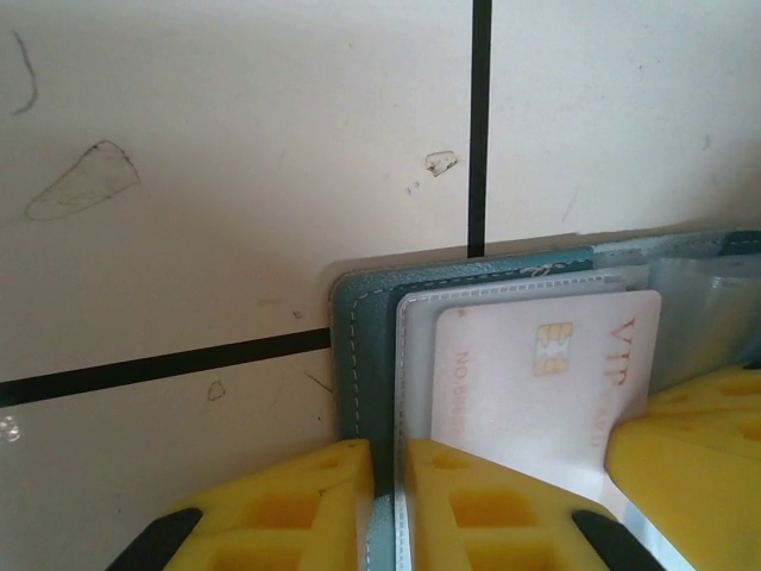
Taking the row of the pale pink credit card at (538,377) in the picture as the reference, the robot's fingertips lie below it.
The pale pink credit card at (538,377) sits 3.6 cm from the gripper's fingertips.
